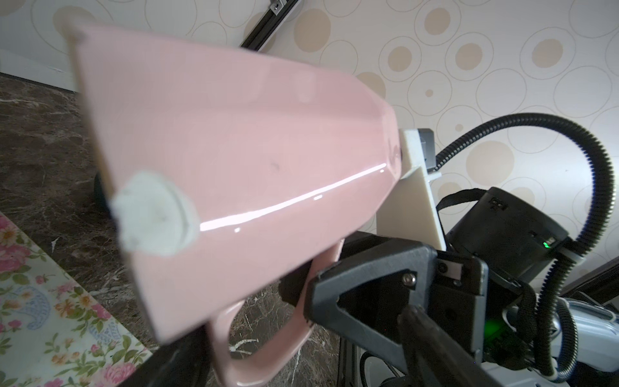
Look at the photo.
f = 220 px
What is the Euclidean distance between the spot at x=106, y=348 and the spot at x=202, y=344?
a. 22.5 centimeters b. 41.9 centimeters c. 78.2 centimeters
Answer:
a.
Depth of the spot at x=106, y=348 from the viewer?
a. 21.2 centimeters b. 6.7 centimeters c. 11.9 centimeters
Answer:
a.
Has the spot at x=462, y=93 got more than 24 centimeters of space between it and the camera?
a. No b. Yes
Answer:
b.
Depth to the spot at x=491, y=81, please.
a. 52.4 centimeters b. 30.7 centimeters
Answer:
a.
the depth at the spot at x=423, y=348?
a. 14.4 centimeters b. 7.5 centimeters
Answer:
b.
Does the spot at x=270, y=38 fall at a range of less than 30 centimeters from the camera?
a. No b. Yes
Answer:
a.
Would the spot at x=202, y=344 be farther from the viewpoint than the spot at x=519, y=230?
a. Yes b. No
Answer:
b.
distance from the spot at x=462, y=93 to the spot at x=491, y=81?
a. 2.3 centimeters b. 6.4 centimeters c. 3.8 centimeters
Answer:
b.
